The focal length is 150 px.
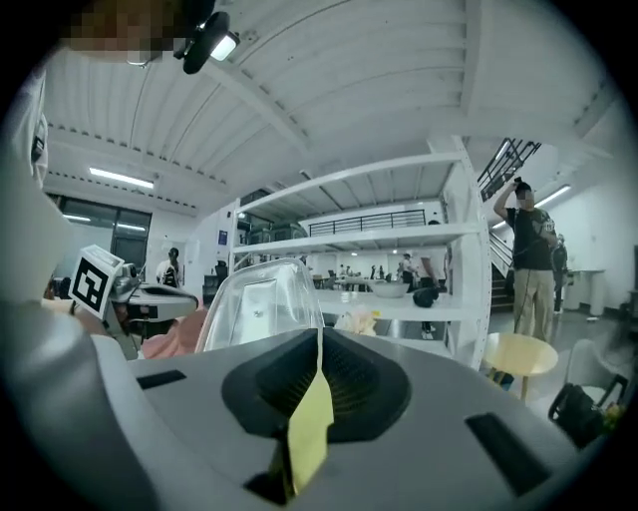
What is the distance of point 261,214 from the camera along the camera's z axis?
61.85 inches

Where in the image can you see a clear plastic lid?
(257, 304)

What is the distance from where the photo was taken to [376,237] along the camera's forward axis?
79.4cm

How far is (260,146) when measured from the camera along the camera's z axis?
5.785 feet

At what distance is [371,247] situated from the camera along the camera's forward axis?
126.1 cm

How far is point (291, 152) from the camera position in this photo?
192.1 cm

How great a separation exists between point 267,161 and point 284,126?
95.1cm

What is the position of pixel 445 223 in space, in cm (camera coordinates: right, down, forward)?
(107.6, -27.7, 105.9)

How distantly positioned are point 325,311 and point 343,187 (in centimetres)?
90.8

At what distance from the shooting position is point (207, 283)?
359.4 cm

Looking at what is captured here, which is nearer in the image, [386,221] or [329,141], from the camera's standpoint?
[329,141]

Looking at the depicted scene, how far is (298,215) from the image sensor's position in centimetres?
167.7

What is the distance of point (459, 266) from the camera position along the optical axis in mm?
910

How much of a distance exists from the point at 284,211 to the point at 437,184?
141.4 cm

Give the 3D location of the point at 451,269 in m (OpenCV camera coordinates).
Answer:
(1.090, 0.120, 1.014)

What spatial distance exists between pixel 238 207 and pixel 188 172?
5.781 feet

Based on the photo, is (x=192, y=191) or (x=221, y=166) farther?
(x=192, y=191)

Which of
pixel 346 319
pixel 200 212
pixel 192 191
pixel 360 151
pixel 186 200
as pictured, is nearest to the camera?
pixel 346 319
